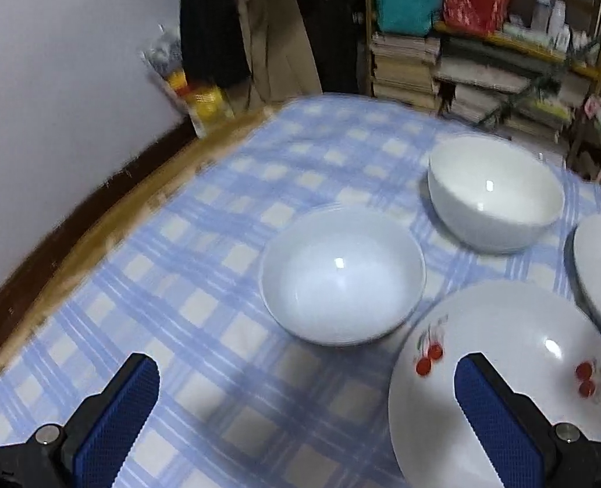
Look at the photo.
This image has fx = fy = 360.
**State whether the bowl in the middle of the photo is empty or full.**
The bowl in the middle is empty.

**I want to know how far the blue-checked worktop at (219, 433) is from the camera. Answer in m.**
~0.216 m

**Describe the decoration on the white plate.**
red cherries

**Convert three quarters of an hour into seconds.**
2700 seconds

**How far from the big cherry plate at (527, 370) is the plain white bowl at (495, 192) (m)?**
~0.186 m

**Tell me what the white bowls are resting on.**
a tablecloth

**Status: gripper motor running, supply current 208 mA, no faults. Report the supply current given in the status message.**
The supply current is 208 mA.

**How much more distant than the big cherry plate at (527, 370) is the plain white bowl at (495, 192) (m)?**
~0.109 m

